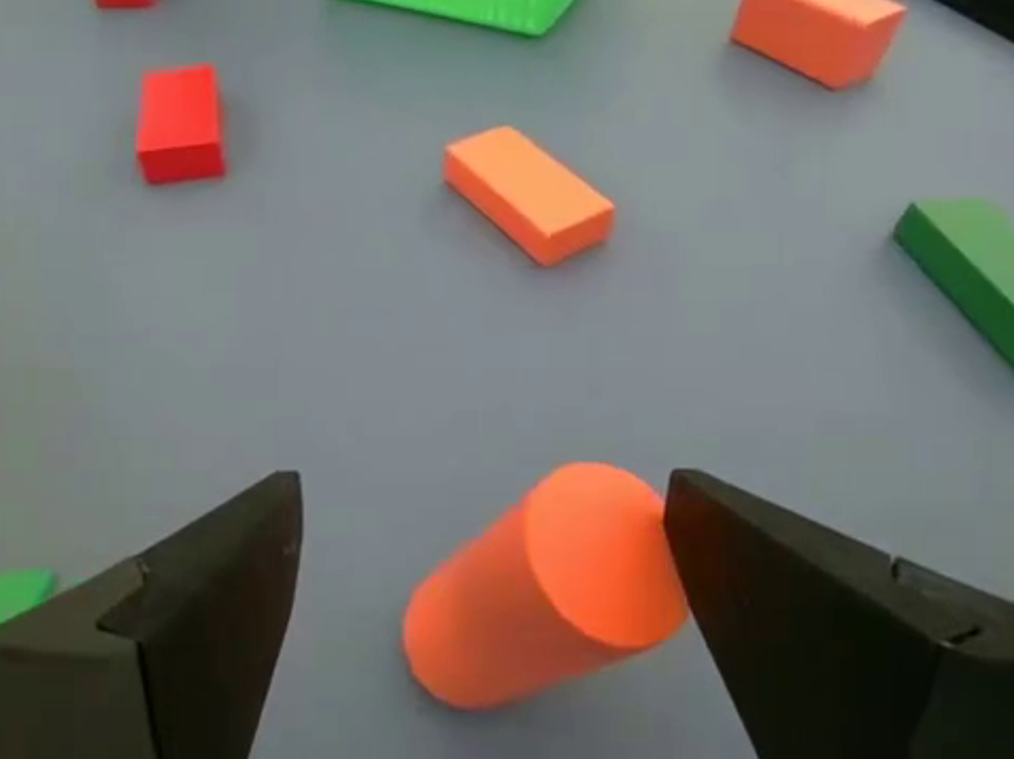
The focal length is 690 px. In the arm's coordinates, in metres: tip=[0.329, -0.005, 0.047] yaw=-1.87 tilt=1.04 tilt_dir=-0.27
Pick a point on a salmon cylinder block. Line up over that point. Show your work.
Salmon cylinder block: pixel (553, 579)
Spot straight below the gripper: (484, 519)
Gap right in the picture ≈ 0.009 m
Gap up in the picture ≈ -0.014 m
Picture right, in the arm's axes = (cos(yaw), sin(yaw)) = (cos(-1.87), sin(-1.87)) = (-0.295, -0.956)
Picture up, in the arm's axes = (-sin(yaw), cos(yaw)) = (0.956, -0.295)
Move = gap right · picture right + gap up · picture up = 0.009 · (-0.295, -0.956) + (-0.014) · (0.956, -0.295) = (-0.016, -0.004) m
New position = tip + move = (0.329, -0.005) + (-0.016, -0.004) = (0.313, -0.009) m
Distance to move = √((-0.016)² + (-0.004)²) = 0.016 m
Lined up already (within 0.02 m)? 0.016 < 0.02, so yes
